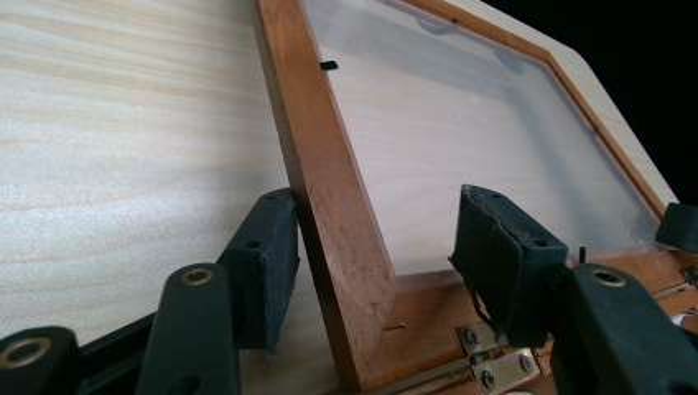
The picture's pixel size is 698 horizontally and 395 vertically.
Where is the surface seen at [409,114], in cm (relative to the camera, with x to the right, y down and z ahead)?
(3.7, -4.9, 21.1)

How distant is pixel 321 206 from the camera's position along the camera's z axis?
0.284ft

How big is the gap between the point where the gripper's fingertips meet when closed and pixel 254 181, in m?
0.053

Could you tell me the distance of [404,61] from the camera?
23.7 centimetres

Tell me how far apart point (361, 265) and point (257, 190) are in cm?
6.6

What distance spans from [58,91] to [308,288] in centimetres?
10.2

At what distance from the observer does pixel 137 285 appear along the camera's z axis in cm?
10.0

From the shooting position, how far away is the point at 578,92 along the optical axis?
0.377 metres

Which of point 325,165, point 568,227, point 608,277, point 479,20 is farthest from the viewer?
point 479,20

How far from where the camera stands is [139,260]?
0.103 meters

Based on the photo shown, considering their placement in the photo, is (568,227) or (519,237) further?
(568,227)

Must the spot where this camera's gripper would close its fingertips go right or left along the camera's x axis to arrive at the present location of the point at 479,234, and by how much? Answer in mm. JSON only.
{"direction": "right", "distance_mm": 22}

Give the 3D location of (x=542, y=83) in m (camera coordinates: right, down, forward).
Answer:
(0.194, -0.113, 0.352)

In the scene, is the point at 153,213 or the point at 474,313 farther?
the point at 153,213

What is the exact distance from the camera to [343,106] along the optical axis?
182mm

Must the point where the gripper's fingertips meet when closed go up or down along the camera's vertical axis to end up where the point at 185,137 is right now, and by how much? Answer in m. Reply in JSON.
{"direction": "up", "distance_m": 0.028}

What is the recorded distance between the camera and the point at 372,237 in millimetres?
88

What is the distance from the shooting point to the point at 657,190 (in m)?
0.395

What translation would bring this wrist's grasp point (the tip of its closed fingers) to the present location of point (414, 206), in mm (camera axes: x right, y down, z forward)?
(22, -2, 62)

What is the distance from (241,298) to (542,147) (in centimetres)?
28.5

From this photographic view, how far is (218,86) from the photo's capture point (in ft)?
0.482

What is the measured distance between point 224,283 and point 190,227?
6.0cm

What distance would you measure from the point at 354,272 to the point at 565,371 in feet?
0.147

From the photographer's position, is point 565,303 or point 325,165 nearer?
point 565,303

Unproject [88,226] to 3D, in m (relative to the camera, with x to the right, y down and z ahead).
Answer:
(-0.074, 0.008, 0.100)

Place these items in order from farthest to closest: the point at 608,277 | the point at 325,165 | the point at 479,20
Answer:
the point at 479,20
the point at 325,165
the point at 608,277

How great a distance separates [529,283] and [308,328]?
2.88 inches
